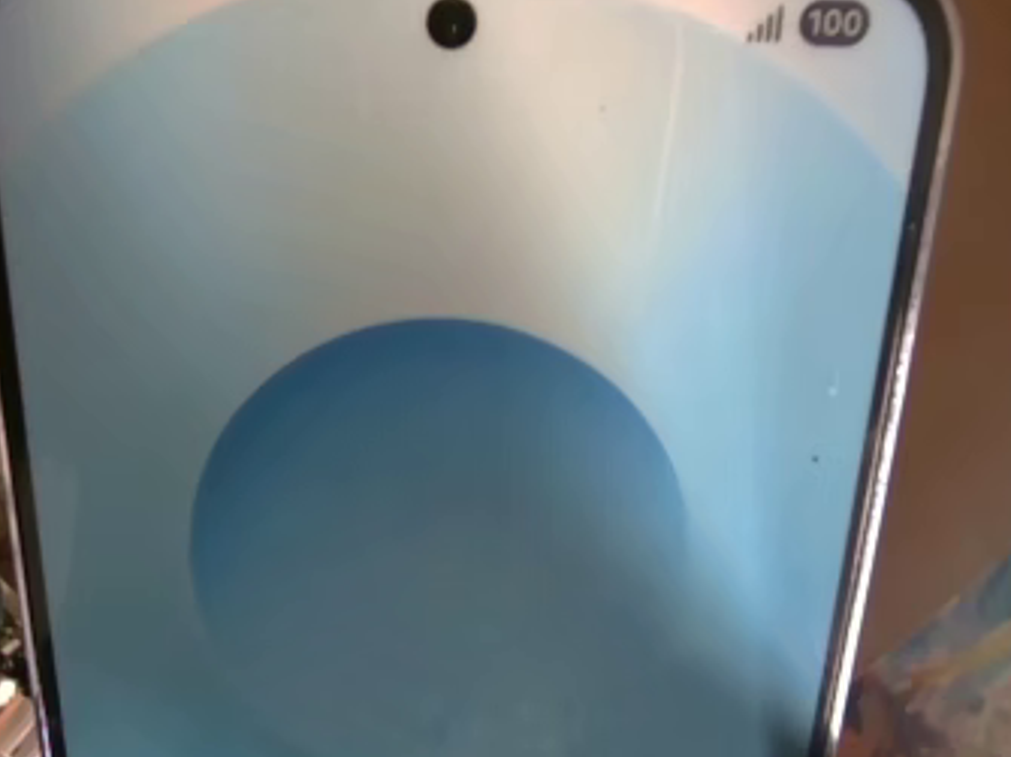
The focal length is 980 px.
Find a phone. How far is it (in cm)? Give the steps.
Position in the image: (460, 209)
Edges: (13, 478), (879, 478)
Apparent span = 879 − 13 = 866 px
Real span ≈ 7.1 cm
Distance from the camera = focal length × real span / apparent span = 980 × 7.1 / 866 = 8.0 cm
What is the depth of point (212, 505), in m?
0.081
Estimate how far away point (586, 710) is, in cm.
8.7
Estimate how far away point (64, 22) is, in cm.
7.0
